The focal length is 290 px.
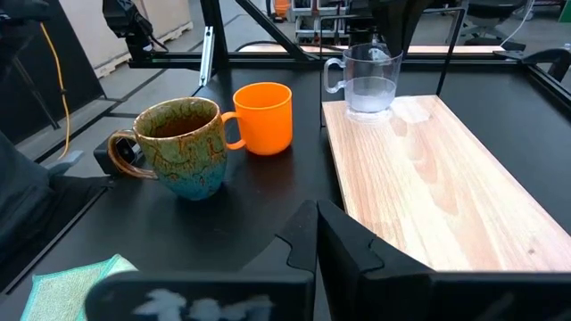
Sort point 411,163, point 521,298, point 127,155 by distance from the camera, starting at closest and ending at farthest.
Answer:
point 521,298 → point 411,163 → point 127,155

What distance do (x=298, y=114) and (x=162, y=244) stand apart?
33.0 cm

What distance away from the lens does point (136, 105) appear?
242.7 cm

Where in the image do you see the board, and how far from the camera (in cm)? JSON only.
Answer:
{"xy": [446, 178], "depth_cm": 33.5}

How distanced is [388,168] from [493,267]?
0.148 metres

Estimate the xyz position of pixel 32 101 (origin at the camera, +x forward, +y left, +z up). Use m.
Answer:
(2.042, 1.831, 0.433)

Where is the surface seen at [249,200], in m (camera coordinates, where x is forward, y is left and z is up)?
(0.381, 0.051, -0.051)

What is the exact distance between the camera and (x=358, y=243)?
6.9cm

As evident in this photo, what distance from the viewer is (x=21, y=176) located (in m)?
0.573

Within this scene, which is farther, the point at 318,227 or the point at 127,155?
the point at 127,155

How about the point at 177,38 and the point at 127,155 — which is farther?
the point at 177,38

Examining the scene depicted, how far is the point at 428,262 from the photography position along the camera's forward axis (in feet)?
0.837

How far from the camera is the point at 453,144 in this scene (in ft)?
1.260

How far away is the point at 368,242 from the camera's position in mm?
70

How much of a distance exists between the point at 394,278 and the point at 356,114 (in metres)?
0.421

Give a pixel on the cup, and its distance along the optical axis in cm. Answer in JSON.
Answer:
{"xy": [369, 79], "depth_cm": 36.5}

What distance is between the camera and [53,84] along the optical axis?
217.1 centimetres

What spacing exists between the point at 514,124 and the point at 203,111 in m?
0.499

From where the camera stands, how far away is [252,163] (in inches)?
17.32
